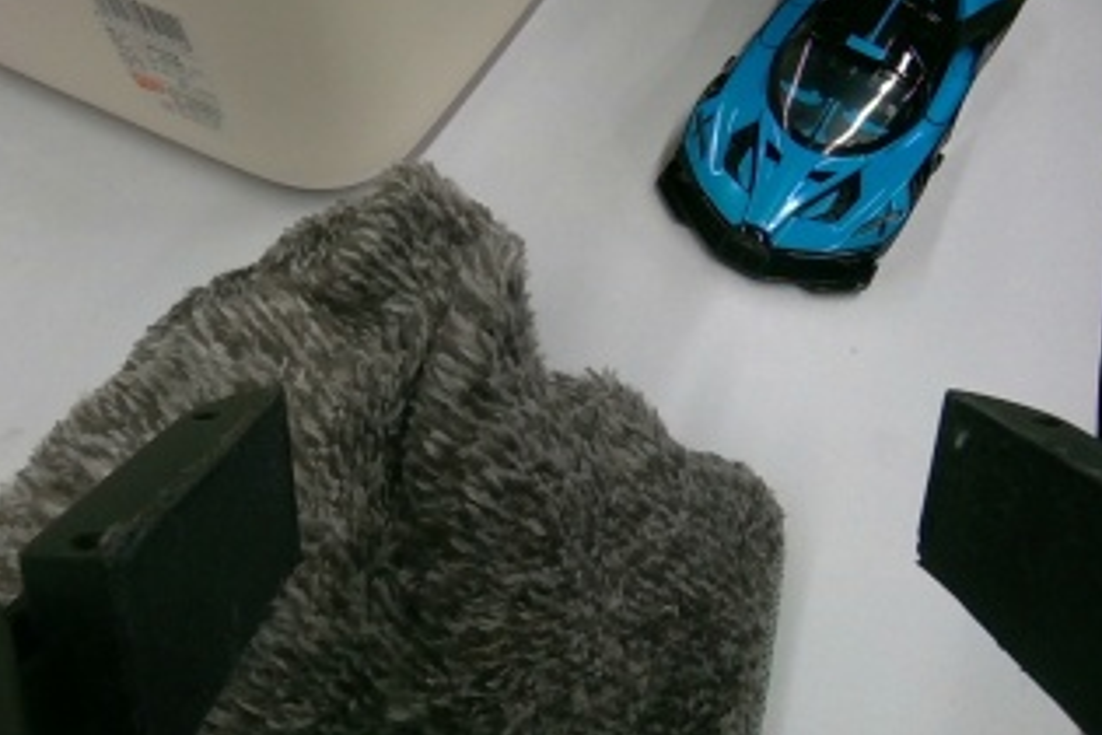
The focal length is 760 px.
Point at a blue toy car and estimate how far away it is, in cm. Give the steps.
Pixel: (802, 166)
Edge pixels: (755, 34), (941, 139)
Apparent size = sqrt((941 - 755)^2 + (139 - 34)^2) = 214 px
Physical size: about 6.3 cm
Depth = focal length * physical size / apparent size = 760 * 6.3 / 214 = 22.4 cm
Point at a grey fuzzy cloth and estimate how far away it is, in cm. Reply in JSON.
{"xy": [512, 638], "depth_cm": 11.0}
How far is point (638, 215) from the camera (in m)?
0.23
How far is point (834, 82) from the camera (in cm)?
21.8
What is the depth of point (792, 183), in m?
0.21
